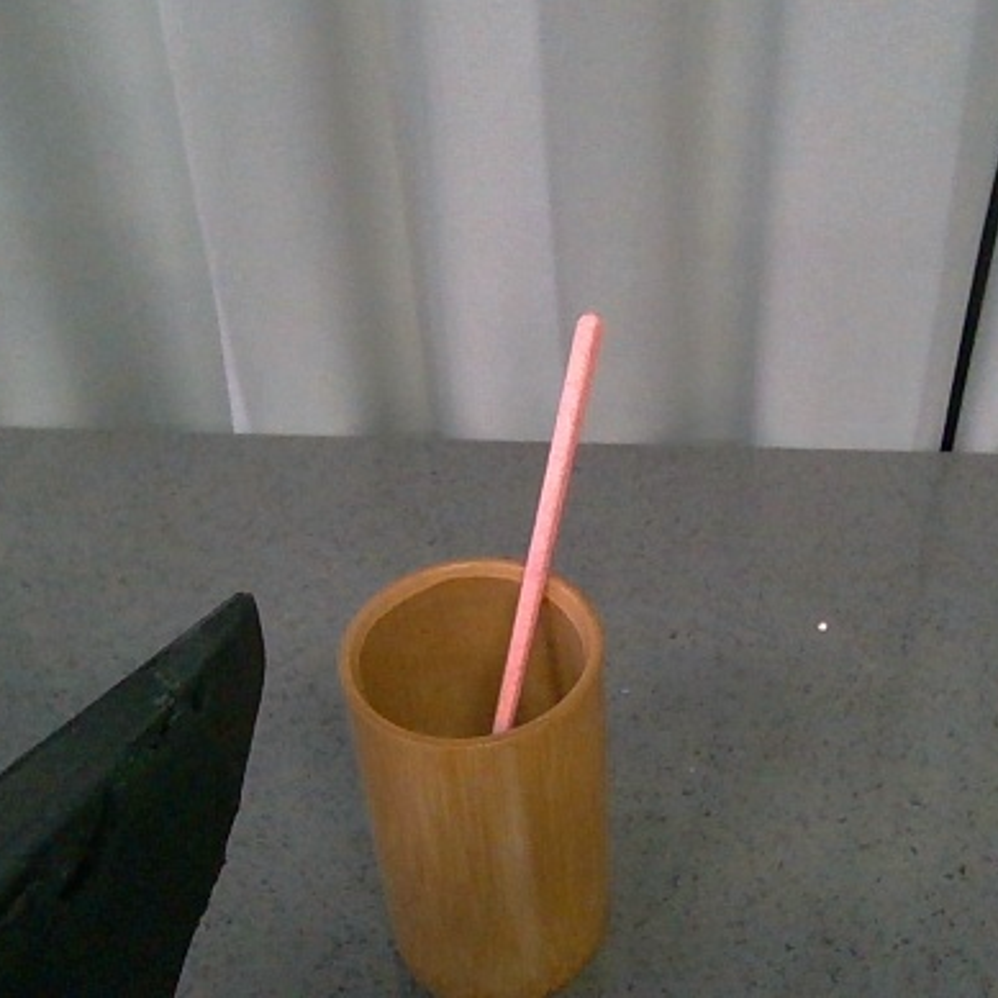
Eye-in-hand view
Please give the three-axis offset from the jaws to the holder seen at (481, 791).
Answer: left by 1.4 in, down by 6.8 in, forward by 4.6 in
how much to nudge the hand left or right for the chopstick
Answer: left by 0.8 in
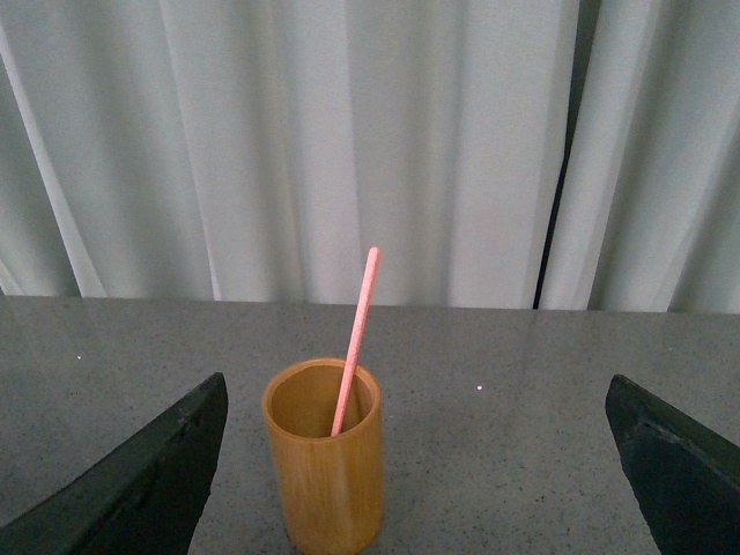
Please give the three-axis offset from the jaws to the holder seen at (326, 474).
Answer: left by 1.4 in, down by 7.2 in, forward by 4.6 in
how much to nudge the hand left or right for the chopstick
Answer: left by 0.7 in
